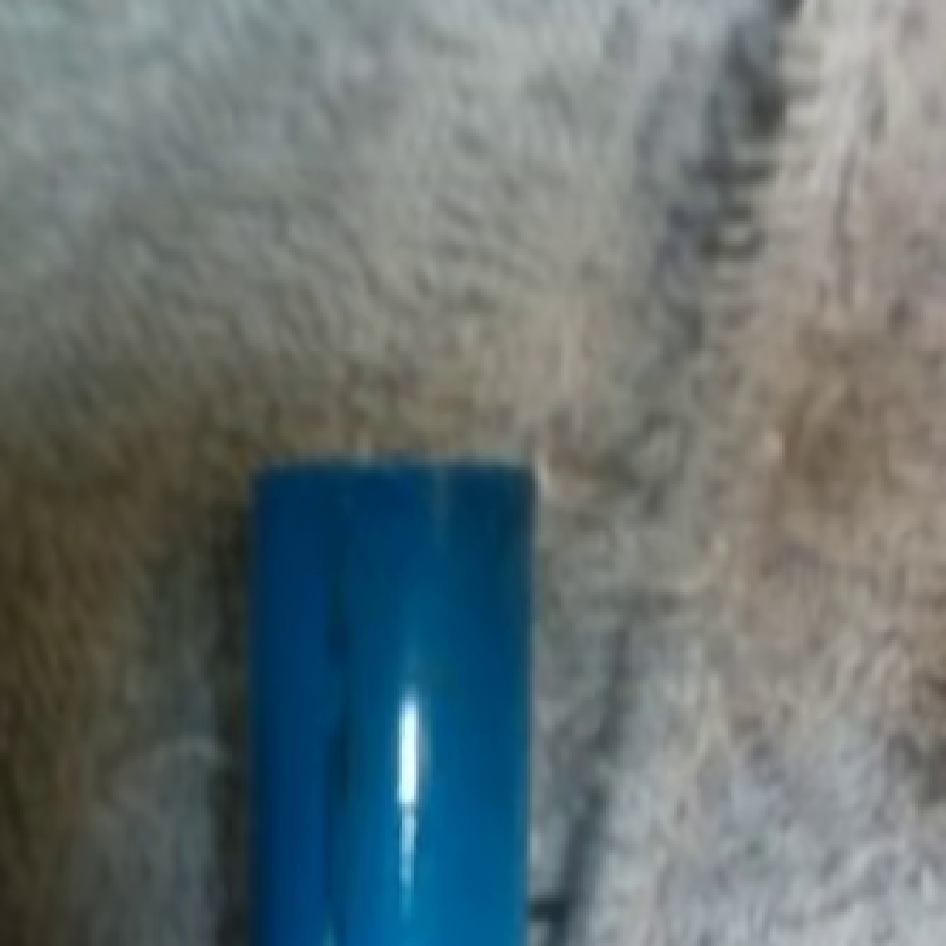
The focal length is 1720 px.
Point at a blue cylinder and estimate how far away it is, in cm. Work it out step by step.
Pixel: (392, 570)
Edges: (254, 905), (526, 907)
Size in pixels = √((526 − 254)² + (907 − 905)²) = 272 px
True size ≈ 1.6 cm
Depth = focal length × true size ÷ size in pixels = 1720 × 1.6 ÷ 272 = 10.1 cm
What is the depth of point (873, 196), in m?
0.109
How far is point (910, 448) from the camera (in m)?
0.109
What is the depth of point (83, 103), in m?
0.109
